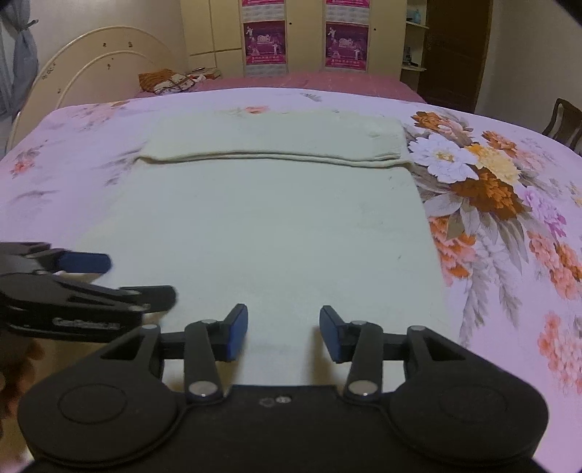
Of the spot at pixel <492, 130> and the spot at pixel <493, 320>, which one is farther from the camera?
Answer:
spot at pixel <492, 130>
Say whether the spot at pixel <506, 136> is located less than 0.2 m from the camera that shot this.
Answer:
No.
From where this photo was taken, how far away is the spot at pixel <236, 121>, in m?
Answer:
0.427
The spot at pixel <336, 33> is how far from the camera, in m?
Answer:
1.894
